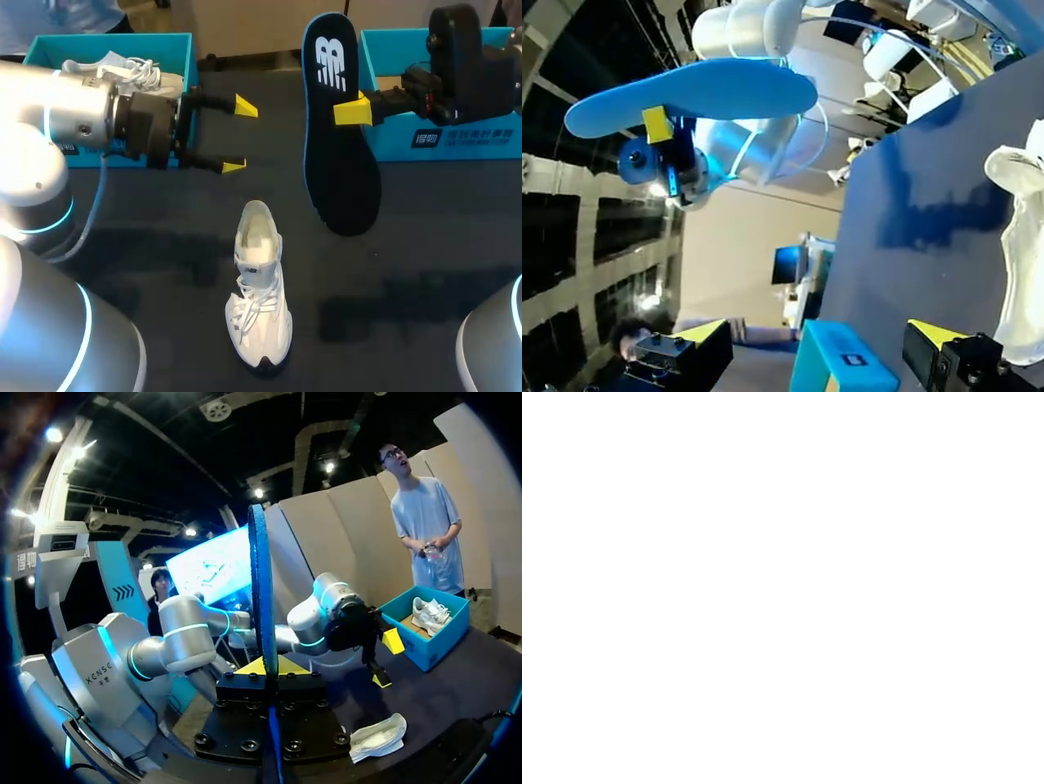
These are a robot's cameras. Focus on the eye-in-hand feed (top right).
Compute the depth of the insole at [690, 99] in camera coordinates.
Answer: 19.9 cm
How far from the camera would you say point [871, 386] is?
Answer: 34.3 cm
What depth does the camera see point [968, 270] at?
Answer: 29.5 cm
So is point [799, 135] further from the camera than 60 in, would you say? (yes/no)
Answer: Yes
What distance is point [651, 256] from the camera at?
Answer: 514.0 cm
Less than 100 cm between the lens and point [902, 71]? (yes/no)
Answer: No
